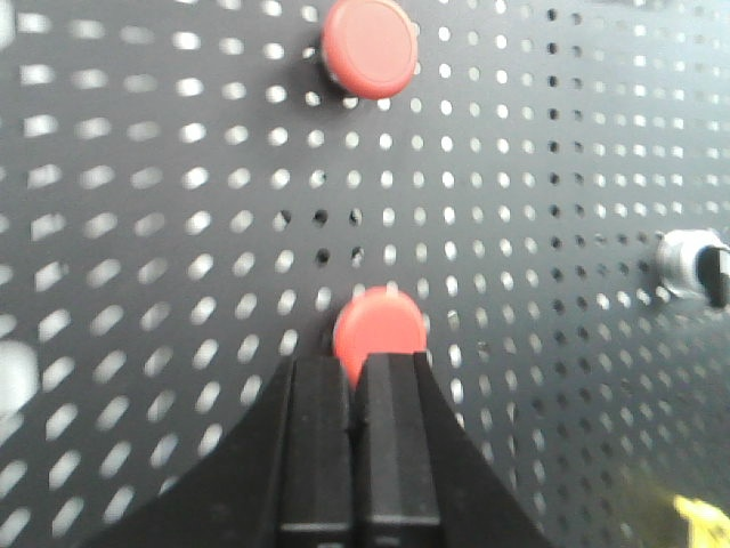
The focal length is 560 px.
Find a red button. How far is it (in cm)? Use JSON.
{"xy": [379, 325], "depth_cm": 21.4}
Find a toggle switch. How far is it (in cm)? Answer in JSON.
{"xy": [698, 266], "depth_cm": 30.8}
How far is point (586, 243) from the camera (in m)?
0.293
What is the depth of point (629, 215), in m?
0.307
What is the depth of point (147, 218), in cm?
19.3
